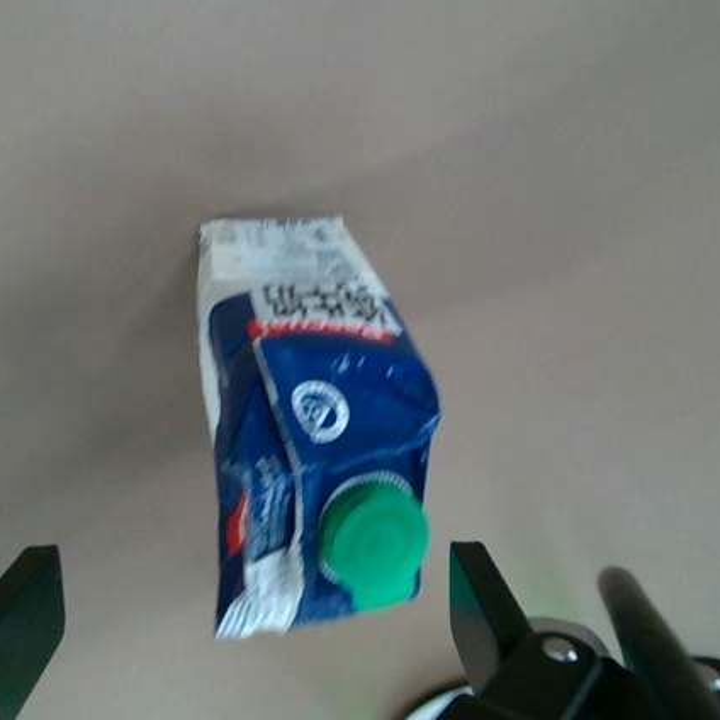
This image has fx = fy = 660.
Does the green round cap sit on the left-hand side of the gripper in this picture?

No

Give the along-axis distance from the fingertip plane to the green round cap. [cm]

1.9 cm

